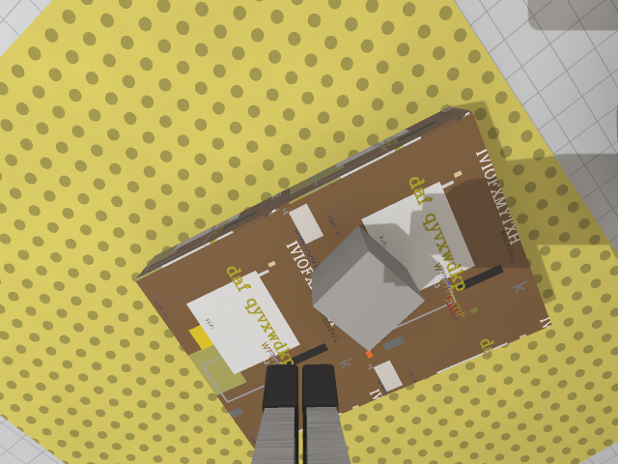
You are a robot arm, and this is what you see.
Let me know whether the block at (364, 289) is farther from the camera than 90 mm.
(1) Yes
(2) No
1
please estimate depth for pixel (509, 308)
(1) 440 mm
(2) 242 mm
2
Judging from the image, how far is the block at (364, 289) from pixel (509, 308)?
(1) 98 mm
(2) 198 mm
1
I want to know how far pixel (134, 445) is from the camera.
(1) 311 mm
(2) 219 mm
1
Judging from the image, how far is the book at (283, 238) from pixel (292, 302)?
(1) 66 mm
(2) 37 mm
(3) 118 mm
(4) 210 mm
2
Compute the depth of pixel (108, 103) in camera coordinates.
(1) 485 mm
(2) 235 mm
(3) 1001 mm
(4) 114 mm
2
